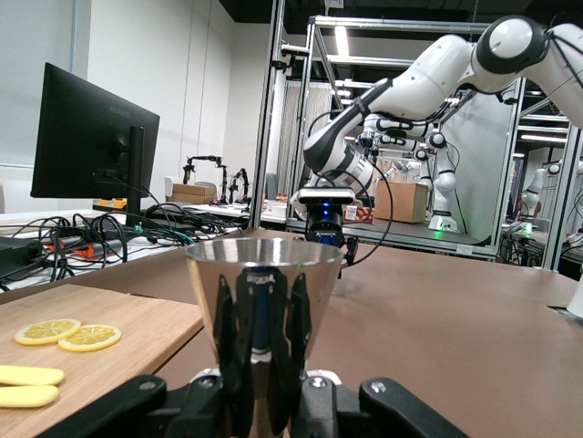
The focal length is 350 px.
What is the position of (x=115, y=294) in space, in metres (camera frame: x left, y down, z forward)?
(0.268, 0.106, 0.522)

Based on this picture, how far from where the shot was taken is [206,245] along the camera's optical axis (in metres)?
0.133

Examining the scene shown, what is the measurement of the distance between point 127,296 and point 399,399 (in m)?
0.502

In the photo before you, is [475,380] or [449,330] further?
[449,330]

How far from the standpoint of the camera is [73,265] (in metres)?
0.711

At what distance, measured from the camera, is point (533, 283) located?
3.446ft

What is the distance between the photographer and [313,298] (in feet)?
0.338

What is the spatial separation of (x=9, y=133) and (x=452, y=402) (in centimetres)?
300.2

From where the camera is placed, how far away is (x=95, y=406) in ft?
0.340

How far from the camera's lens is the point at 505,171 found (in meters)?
1.952

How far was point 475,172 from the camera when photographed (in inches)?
101.50

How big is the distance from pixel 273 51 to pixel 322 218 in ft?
3.547

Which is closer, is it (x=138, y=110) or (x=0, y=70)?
(x=138, y=110)

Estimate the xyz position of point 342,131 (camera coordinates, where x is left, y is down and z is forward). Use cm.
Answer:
(-10.0, -19.4, 75.2)

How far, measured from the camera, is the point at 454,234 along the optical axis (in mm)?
2486

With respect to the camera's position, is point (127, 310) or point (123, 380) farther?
point (127, 310)

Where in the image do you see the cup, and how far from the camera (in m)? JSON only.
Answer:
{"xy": [263, 310], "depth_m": 0.096}

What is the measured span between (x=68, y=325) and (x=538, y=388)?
553 millimetres
